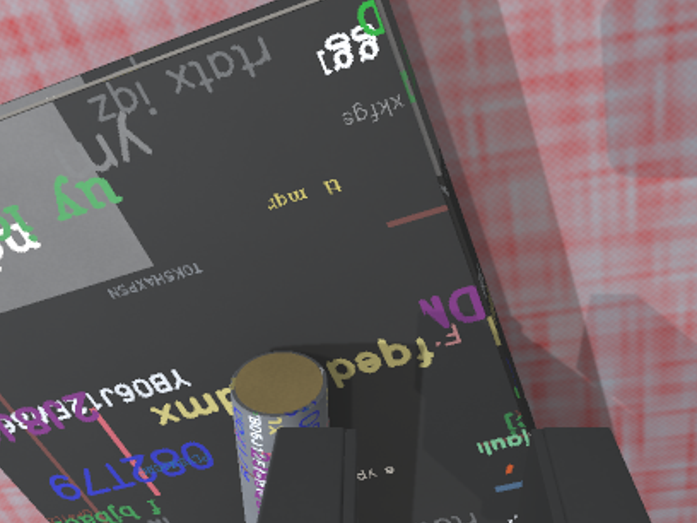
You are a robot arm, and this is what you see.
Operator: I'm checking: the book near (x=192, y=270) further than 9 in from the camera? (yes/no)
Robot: No.
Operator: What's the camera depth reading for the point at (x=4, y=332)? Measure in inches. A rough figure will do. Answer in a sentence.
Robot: The estimated depth of the point at (x=4, y=332) from the camera is 7 in.
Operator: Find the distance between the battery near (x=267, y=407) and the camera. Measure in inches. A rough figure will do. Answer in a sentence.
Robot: Looking through the camera, the battery near (x=267, y=407) is about 6 in away.
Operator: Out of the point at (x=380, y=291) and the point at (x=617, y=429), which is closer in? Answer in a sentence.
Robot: Comparing the point at (x=380, y=291) and the point at (x=617, y=429), the smaller distance from the camera belongs to the point at (x=380, y=291).
